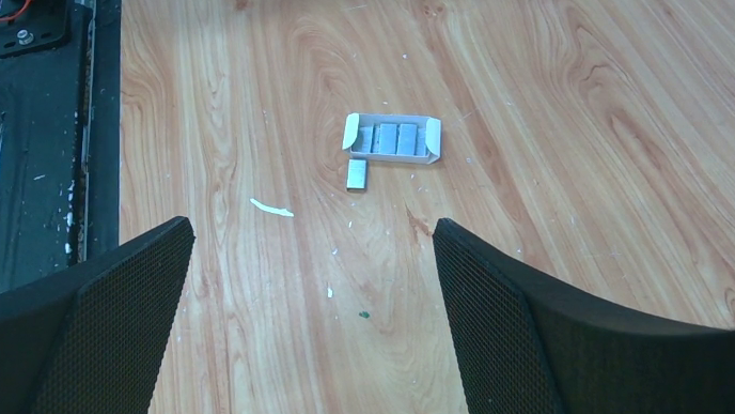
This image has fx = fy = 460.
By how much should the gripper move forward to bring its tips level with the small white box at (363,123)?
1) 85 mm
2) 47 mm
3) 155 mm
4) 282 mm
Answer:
3
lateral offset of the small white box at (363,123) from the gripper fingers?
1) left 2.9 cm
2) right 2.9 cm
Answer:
2
